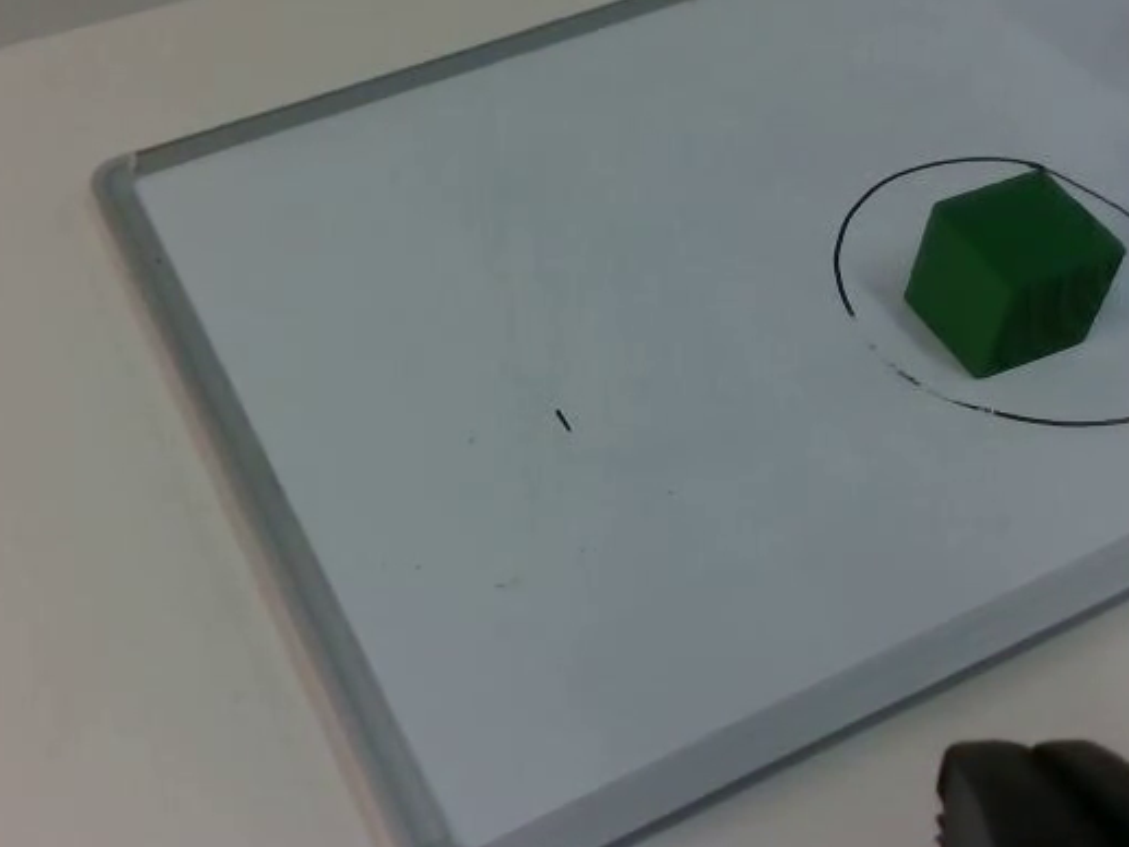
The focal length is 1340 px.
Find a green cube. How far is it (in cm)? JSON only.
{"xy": [1014, 271], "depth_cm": 47.2}
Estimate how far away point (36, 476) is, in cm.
50.0
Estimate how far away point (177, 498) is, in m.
0.490
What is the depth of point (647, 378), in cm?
51.6
